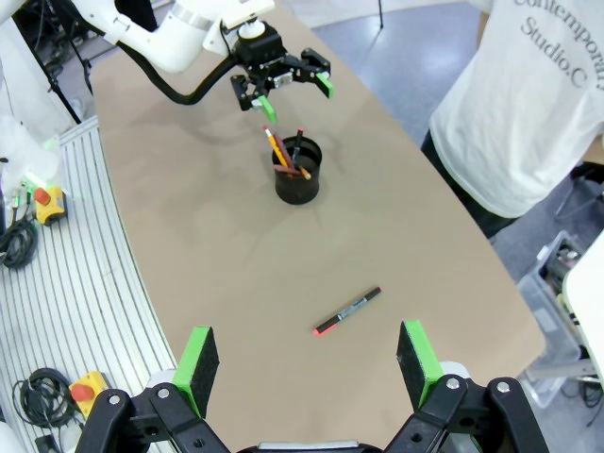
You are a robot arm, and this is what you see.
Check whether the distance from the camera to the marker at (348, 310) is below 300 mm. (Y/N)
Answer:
N
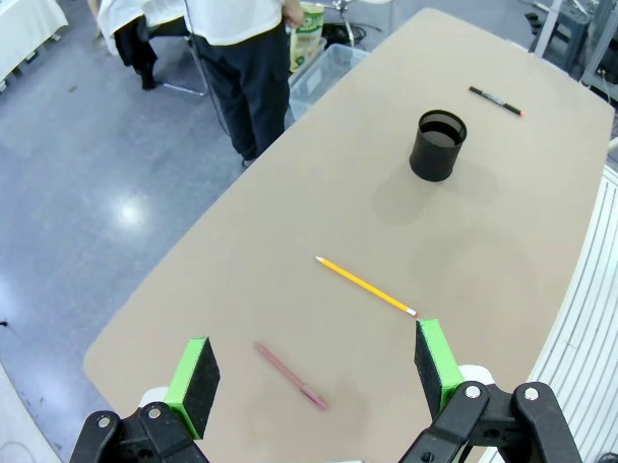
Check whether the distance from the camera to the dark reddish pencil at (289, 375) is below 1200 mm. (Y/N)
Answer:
Y
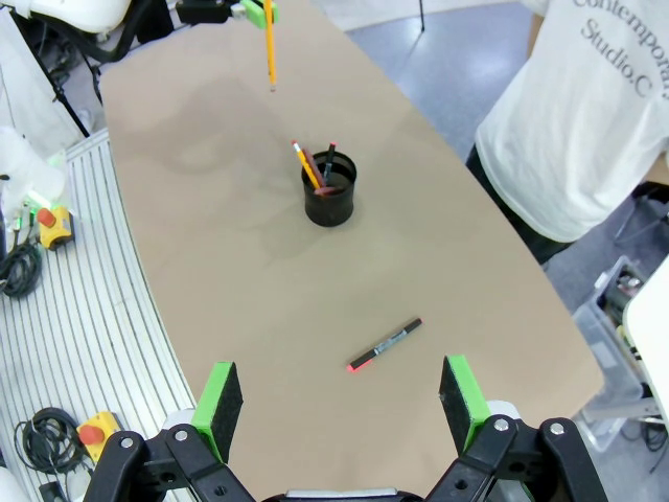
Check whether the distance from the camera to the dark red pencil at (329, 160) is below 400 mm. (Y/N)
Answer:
N
